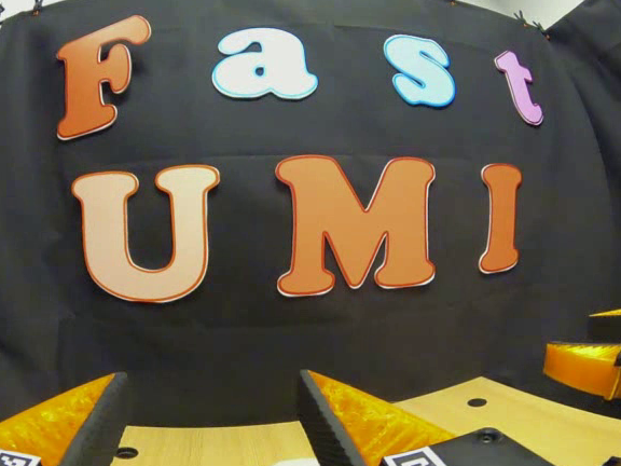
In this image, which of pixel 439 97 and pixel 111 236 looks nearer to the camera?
pixel 111 236

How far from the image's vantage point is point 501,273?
2.392 feet

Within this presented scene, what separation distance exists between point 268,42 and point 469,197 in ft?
1.793

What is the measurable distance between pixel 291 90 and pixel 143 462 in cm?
83.8

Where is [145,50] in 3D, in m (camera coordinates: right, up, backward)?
(-0.303, 0.425, -0.544)

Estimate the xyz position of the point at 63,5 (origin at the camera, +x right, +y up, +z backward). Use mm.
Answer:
(-533, 642, -494)

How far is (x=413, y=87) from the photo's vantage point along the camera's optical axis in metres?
0.657

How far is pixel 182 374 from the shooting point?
0.560 meters

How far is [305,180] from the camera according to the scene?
58.7 cm

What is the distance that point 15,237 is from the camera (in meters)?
0.488

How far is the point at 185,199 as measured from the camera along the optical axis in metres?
0.555

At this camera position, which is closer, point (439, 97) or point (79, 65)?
point (79, 65)

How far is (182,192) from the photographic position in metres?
0.554

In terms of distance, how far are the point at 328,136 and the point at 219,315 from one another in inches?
16.19

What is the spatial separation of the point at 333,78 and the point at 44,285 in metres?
0.734

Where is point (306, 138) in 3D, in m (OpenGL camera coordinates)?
(-0.001, 0.191, -0.604)

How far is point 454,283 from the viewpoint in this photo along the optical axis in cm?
67.8

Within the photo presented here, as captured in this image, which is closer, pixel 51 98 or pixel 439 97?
pixel 51 98

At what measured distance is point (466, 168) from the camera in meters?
0.690

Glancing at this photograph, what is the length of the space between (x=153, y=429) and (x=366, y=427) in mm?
672

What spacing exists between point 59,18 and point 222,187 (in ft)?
2.064
